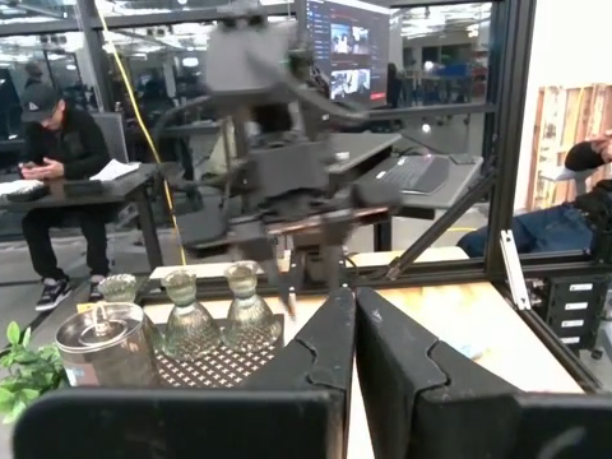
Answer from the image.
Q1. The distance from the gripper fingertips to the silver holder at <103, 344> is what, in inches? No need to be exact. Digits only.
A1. 12

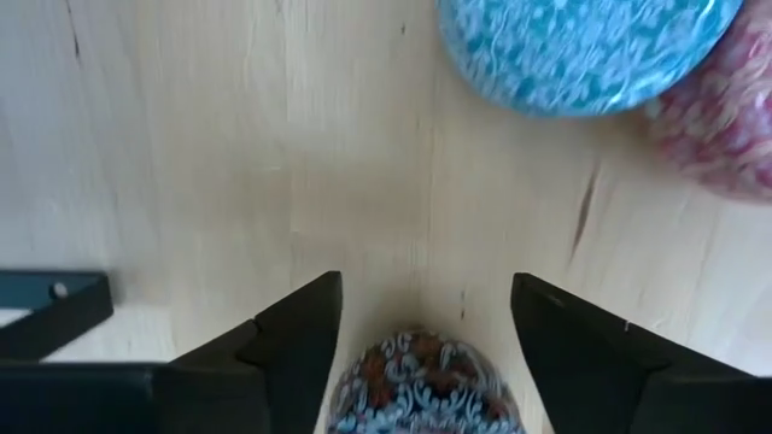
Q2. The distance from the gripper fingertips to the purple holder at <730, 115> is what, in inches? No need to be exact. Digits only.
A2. 3

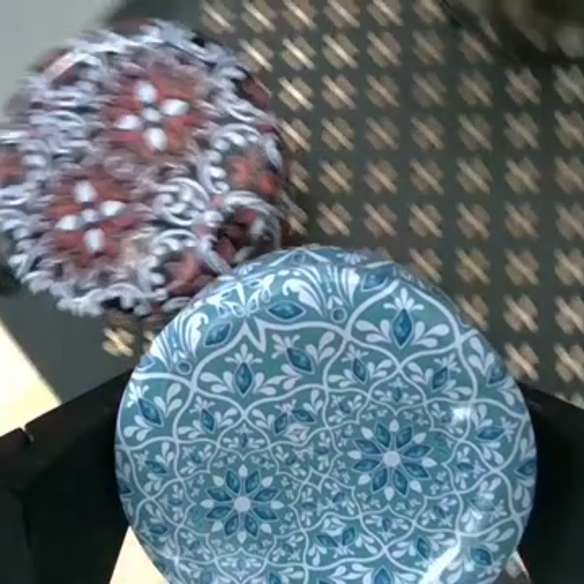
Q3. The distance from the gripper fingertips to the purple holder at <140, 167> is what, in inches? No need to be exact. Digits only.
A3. 2

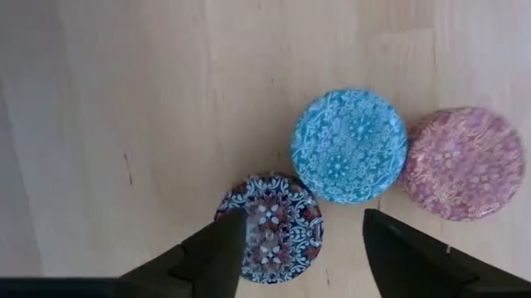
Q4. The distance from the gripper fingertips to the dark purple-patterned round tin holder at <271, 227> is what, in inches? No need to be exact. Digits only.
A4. 2

